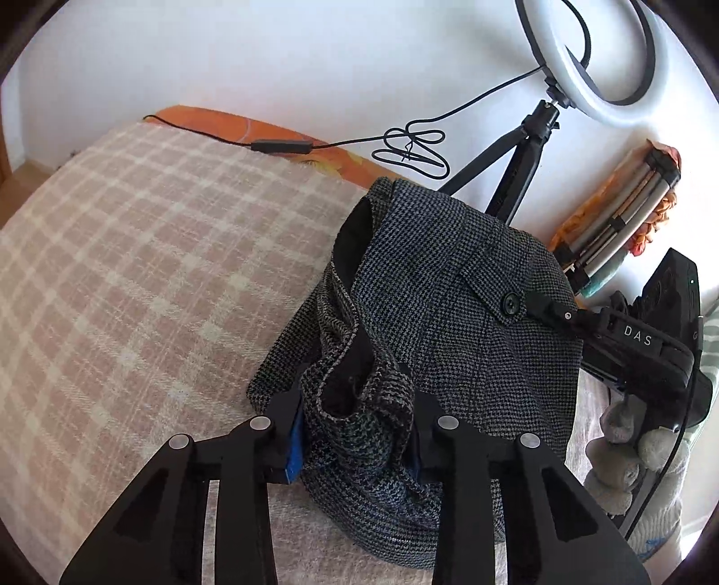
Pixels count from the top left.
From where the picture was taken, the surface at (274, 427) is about 7.6 centimeters away.
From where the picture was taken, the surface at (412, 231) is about 16.1 centimeters away.
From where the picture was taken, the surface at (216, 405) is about 12.7 centimeters away.
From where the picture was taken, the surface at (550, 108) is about 17.1 centimeters away.
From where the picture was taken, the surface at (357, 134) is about 31.6 centimeters away.
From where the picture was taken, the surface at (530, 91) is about 20.2 centimeters away.
